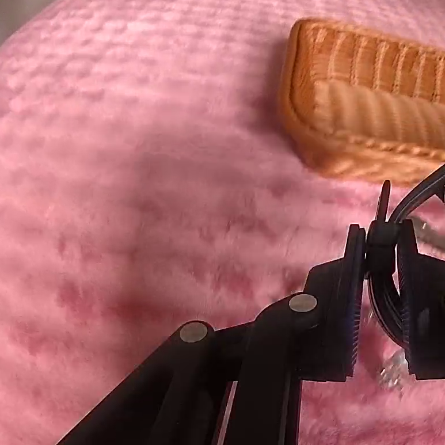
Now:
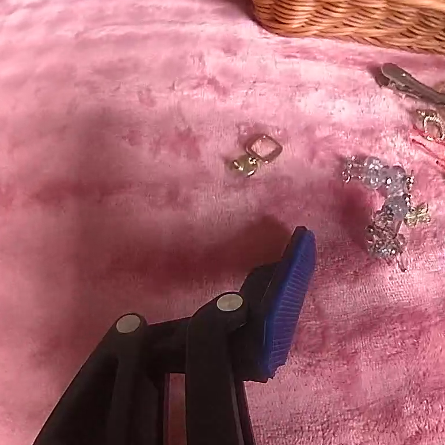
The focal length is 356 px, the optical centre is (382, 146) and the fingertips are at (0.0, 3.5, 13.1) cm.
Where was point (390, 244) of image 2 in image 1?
[393, 379]
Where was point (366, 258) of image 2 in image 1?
[374, 387]
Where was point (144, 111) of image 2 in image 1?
[205, 247]
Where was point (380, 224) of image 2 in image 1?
[388, 362]
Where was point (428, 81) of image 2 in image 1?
[444, 229]
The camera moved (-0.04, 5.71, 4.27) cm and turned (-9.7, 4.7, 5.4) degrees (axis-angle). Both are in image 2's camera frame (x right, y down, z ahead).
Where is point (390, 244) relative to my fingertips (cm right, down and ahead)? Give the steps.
Match in image 1: (393, 379)
Lens distortion: too large to triangulate
Estimated depth ≈ 14.6 cm
Right of the camera = (x − centre x) × depth ÷ focal length = (390 − 382) × 14.6 ÷ 356 = 0.3 cm
Down from the camera = (y − centre y) × depth ÷ focal length = (244 − 146) × 14.6 ÷ 356 = 4.0 cm
Offset = (right, down, depth) − fingertips = (0.3, 4.0, 14.6) − (0.0, 3.5, 13.1) = (0.3, 0.5, 1.5) cm
Would the fingertips close on that exact spot? maybe
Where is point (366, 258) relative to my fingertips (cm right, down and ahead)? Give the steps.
Match in image 1: (374, 387)
Lens distortion: too large to triangulate
Estimated depth ≈ 13.8 cm
Right of the camera ≈ -0.7 cm
Down from the camera ≈ 4.5 cm
Offset = (right, down, depth) − fingertips = (-0.7, 4.5, 13.8) − (0.0, 3.5, 13.1) = (-0.7, 1.0, 0.7) cm
Would the fingertips close on that exact spot? maybe
